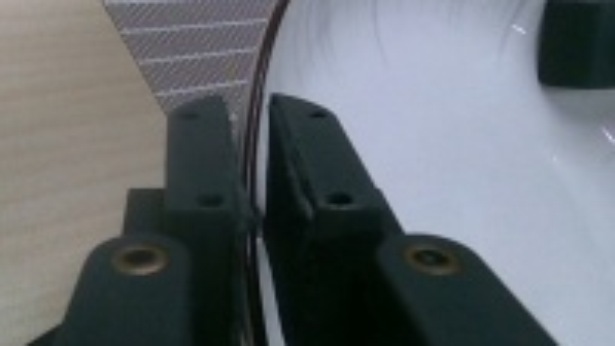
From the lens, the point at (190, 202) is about 7.8 centimeters away.
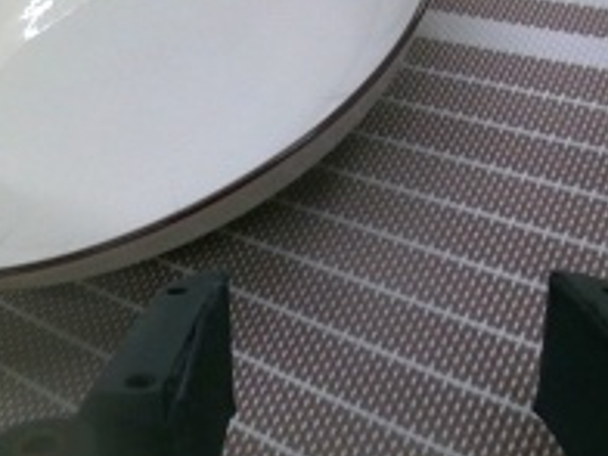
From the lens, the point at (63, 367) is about 14.9 centimeters away.
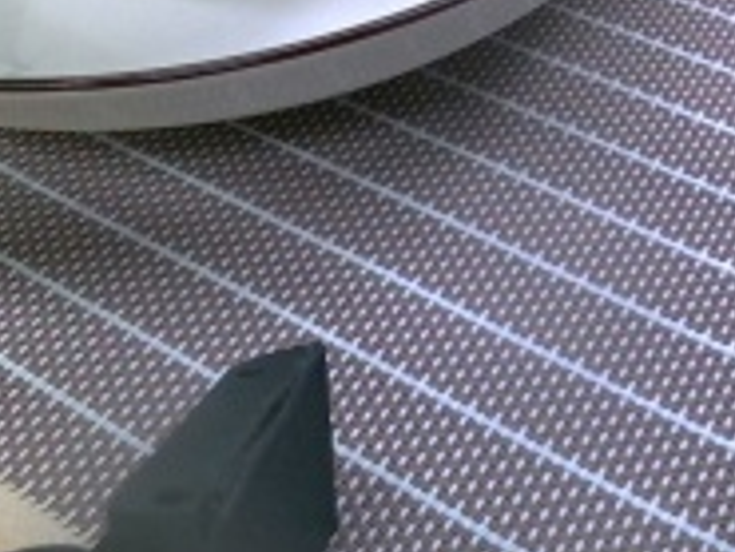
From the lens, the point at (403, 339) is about 12.1 centimeters away.
